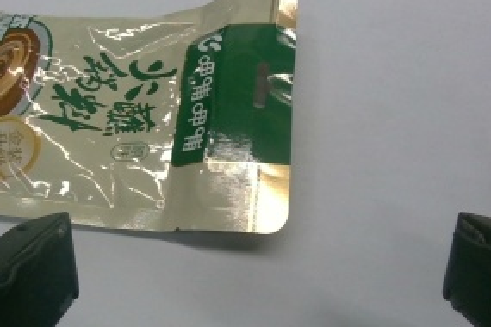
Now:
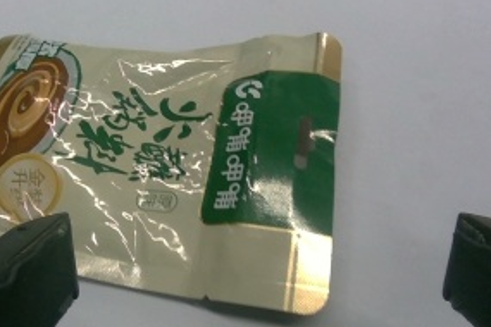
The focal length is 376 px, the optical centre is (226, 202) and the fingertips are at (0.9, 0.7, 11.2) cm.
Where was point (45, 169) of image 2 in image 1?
[23, 129]
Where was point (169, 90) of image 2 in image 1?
[137, 53]
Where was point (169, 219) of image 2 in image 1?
[142, 166]
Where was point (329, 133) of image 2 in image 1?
[286, 75]
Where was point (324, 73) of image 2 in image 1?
[280, 22]
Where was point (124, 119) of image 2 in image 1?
[96, 81]
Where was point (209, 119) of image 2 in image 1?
[174, 74]
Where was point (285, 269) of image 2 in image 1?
[247, 196]
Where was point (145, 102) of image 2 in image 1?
[115, 65]
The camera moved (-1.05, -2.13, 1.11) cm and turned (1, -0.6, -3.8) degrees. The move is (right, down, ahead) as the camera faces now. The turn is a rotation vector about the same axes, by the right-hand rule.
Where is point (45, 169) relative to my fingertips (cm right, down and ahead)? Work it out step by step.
Same point in image 1: (23, 129)
Lens distortion: small
Without the rotation = (23, 129) rotated by (-1, 0.6, 3.8) degrees = (34, 123)
Disparity in y = 123 - 169 = -46 px
Pixels from centre = 123 - 202 = -79 px
Depth = (focal length · move down - pixels from centre · move ahead) / disparity = (376 · (-2.13) - (-79) · 1.11) / (-46) = (-800.88 - (-87.69)) / (-46) = -713.19 / (-46) = 15.5 cm
Right of the camera = (x - centre x) · depth / focal length = (45 - 226) · 15.5 / 376 = -7.5 cm
Down from the camera = (y - centre y) · depth / focal length = (169 - 202) · 15.5 / 376 = -1.4 cm
Offset = (right, down, depth) - fingertips = (-7.5, -1.4, 15.5) - (0.9, 0.7, 11.2) = (-8.4, -2.1, 4.3) cm
Would closing now pinch that exact spot? no
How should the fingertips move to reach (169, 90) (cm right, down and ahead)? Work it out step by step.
Same point in image 1: (137, 53)
Lens distortion: small
Without the rotation = (137, 53) rotated by (-1, 0.6, 3.8) degrees = (151, 55)
Disparity in y = 55 - 90 = -35 px
Pixels from centre = 55 - 202 = -147 px
Depth = (focal length · move down - pixels from centre · move ahead) / disparity = (376 · (-2.13) - (-147) · 1.11) / (-35) = (-800.88 - (-163.17)) / (-35) = -637.71 / (-35) = 18.2 cm
Right of the camera = (x - centre x) · depth / focal length = (169 - 226) · 18.2 / 376 = -2.8 cm
Down from the camera = (y - centre y) · depth / focal length = (90 - 202) · 18.2 / 376 = -5.4 cm
Offset = (right, down, depth) - fingertips = (-2.8, -5.4, 18.2) - (0.9, 0.7, 11.2) = (-3.7, -6.1, 7.0) cm
Would closing now pinch that exact spot? no
